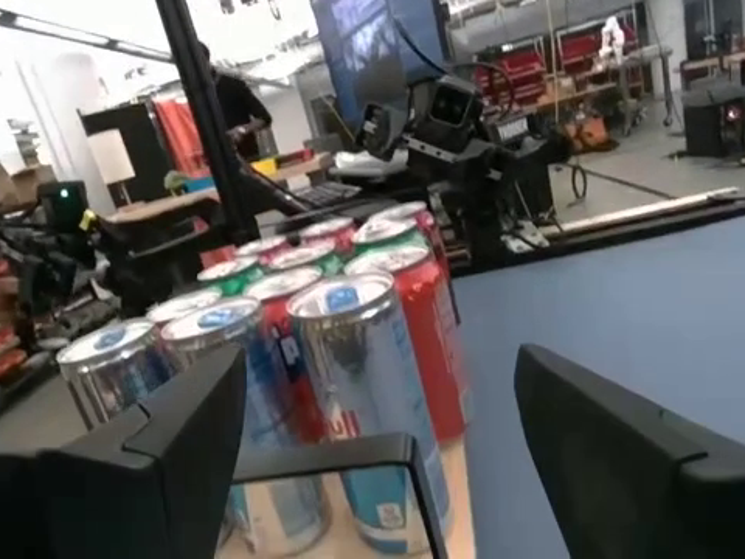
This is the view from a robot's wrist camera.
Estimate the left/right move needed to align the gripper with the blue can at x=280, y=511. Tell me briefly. Just about 4.0 cm to the left.
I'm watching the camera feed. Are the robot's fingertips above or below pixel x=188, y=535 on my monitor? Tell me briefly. The robot's fingertips appear above pixel x=188, y=535 in the picture.
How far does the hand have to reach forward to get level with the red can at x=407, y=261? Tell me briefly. Estimated 20.1 cm.
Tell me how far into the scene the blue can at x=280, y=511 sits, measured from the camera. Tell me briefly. The depth is 23.9 cm.
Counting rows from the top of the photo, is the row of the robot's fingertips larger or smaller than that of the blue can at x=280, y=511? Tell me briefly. The row number is smaller for the robot's fingertips.
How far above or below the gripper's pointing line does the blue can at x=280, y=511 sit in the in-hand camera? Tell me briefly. Around 13.2 cm down, I think.
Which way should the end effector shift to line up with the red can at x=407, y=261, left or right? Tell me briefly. right
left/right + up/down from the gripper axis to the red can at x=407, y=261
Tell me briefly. It's 3.0 cm to the right and 4.3 cm down.
